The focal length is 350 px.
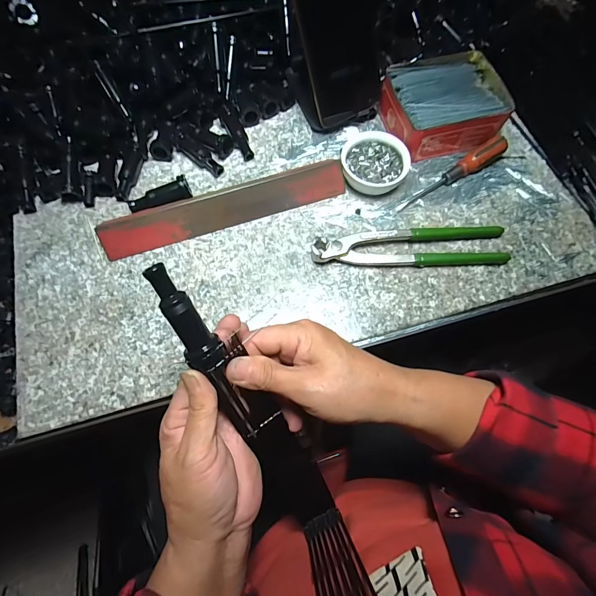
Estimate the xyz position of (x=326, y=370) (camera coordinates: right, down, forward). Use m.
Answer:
(0.018, 0.047, 0.228)

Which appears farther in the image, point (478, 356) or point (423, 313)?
point (478, 356)

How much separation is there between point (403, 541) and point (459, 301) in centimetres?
21.6

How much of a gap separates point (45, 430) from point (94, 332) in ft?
0.301

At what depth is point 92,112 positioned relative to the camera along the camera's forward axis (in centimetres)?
39.3

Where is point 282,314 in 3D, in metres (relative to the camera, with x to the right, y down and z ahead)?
(-0.015, 0.016, 0.347)

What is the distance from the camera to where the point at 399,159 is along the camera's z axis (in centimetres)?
39.8

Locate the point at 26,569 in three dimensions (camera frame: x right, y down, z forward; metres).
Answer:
(-0.727, 0.729, 0.935)

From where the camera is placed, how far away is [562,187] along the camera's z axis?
406 millimetres

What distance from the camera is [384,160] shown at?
1.320 feet

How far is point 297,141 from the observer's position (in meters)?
0.426

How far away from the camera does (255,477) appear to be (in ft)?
0.818

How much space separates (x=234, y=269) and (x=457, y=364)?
0.734m

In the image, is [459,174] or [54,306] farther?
[459,174]

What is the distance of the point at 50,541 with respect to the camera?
3.162 feet

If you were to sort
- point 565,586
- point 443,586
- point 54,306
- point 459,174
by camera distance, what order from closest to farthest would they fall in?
1. point 565,586
2. point 443,586
3. point 54,306
4. point 459,174

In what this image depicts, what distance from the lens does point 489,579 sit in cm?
19.6

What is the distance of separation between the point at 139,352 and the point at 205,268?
10.3cm

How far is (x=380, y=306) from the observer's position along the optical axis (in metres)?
0.351

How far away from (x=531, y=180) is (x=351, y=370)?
350 mm

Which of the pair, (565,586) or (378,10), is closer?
(565,586)

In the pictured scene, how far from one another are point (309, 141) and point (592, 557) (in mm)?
432

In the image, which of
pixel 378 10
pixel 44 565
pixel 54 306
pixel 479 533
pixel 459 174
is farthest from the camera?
pixel 44 565
